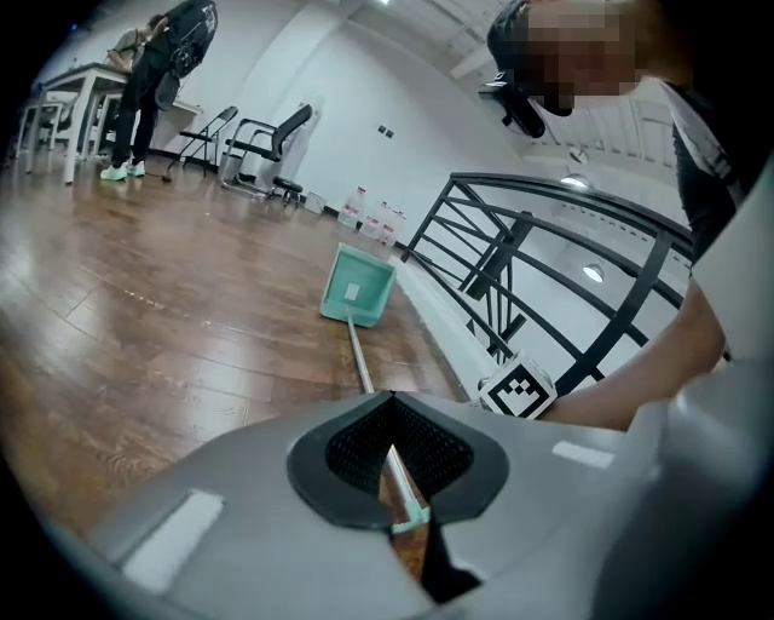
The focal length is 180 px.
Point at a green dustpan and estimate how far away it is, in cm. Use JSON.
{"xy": [360, 281], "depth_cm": 66.7}
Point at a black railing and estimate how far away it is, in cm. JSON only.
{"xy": [492, 265], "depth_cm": 180.5}
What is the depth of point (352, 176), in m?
2.002
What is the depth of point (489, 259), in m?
1.839
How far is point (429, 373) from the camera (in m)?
0.638
